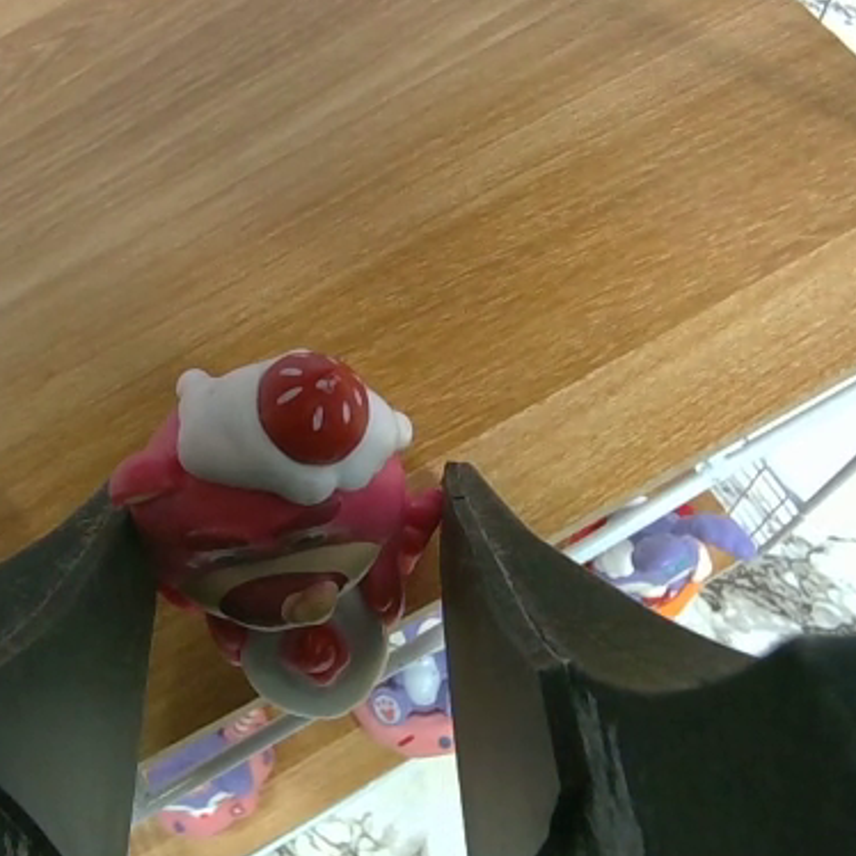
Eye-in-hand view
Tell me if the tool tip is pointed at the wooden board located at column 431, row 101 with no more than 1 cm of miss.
No.
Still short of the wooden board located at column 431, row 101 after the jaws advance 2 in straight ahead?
Yes.
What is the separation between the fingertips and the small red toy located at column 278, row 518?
Around 3.1 cm.
